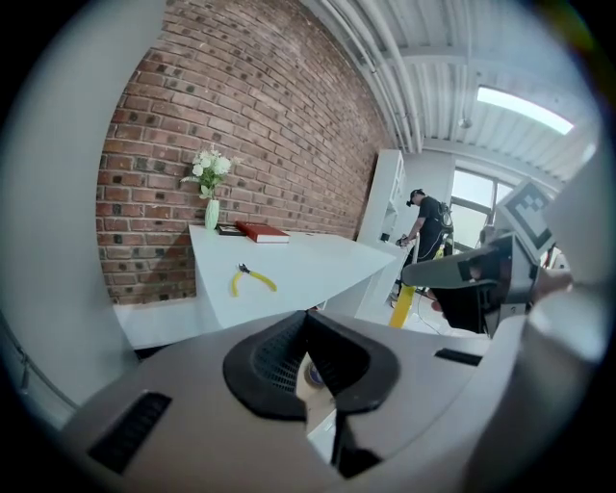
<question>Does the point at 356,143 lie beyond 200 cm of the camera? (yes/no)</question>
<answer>No</answer>
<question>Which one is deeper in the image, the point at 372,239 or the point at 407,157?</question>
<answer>The point at 407,157</answer>
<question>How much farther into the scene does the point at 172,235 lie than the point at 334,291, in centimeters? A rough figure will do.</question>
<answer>15 cm</answer>
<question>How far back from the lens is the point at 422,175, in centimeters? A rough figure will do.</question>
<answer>208 cm</answer>
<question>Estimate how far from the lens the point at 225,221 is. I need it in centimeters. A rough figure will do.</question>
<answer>65 cm</answer>
